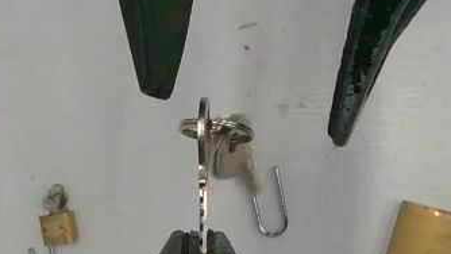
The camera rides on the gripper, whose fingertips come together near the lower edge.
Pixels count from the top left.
* **the rectangular brass padlock at pixel (443,247) left-right relation to gripper:** right
